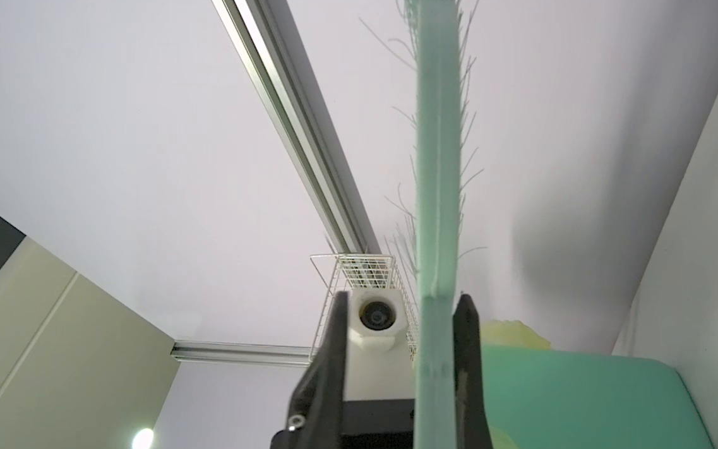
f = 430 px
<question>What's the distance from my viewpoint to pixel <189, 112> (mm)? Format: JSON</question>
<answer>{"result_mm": 494}</answer>
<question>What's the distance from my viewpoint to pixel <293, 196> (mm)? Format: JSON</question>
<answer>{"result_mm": 555}</answer>
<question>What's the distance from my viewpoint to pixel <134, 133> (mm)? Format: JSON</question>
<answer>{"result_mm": 540}</answer>
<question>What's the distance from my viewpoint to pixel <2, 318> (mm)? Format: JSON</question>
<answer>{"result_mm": 1687}</answer>
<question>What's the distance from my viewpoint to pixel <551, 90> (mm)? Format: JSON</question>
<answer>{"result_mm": 372}</answer>
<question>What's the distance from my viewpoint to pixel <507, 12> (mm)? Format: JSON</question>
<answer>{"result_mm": 337}</answer>
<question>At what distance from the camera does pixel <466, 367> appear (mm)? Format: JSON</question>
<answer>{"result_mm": 142}</answer>
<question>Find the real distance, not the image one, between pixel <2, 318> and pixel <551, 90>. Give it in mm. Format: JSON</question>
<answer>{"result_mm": 1950}</answer>
